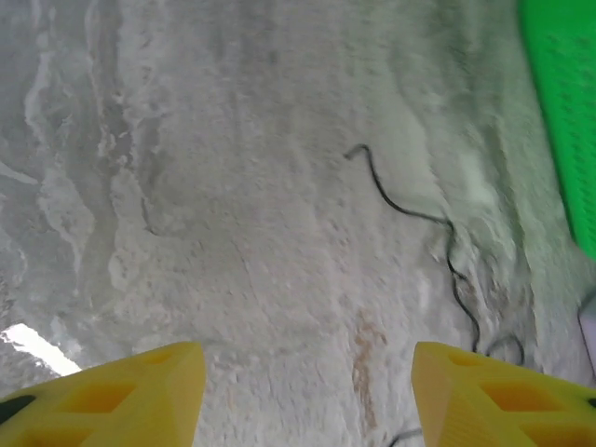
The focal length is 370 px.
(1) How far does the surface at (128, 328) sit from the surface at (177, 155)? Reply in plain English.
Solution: That's roughly 6 centimeters.
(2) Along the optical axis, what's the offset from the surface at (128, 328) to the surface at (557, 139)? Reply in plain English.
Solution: The surface at (557, 139) sits 7 centimeters further back.
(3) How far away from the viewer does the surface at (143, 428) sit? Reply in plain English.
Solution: Looks like 6 centimeters.
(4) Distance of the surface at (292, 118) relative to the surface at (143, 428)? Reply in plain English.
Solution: I get 11 centimeters.
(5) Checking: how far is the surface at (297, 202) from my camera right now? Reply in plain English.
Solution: The surface at (297, 202) sits about 15 centimeters away.
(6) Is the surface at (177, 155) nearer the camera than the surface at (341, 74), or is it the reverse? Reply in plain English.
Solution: Pretty sure it's the surface at (177, 155).
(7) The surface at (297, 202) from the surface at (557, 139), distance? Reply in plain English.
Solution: Best guess: 15 centimeters.
